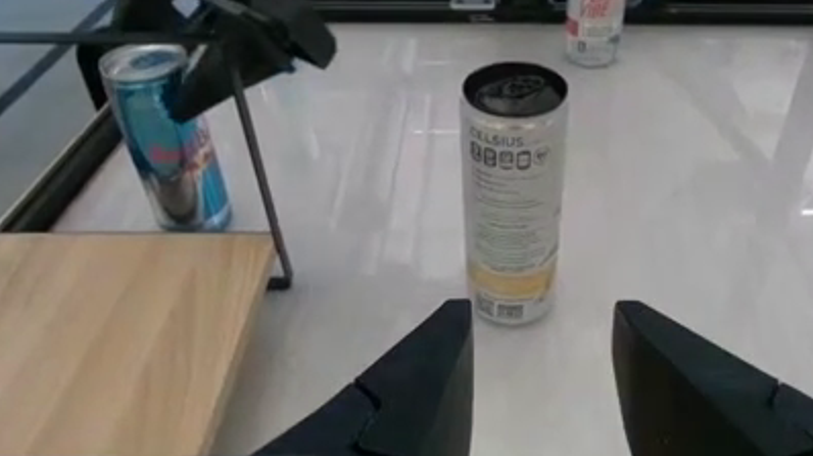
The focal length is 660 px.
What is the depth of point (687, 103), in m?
0.641
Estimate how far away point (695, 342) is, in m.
0.088
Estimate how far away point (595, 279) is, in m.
0.459
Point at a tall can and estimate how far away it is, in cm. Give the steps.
Pixel: (141, 68)
Edge pixels: (128, 150), (206, 127)
Size in pixels = √((206 - 128)² + (150 - 127)²) = 81 px
Real size ≈ 5.2 cm
Depth = focal length × real size / size in pixels = 660 × 5.2 / 81 = 42.4 cm
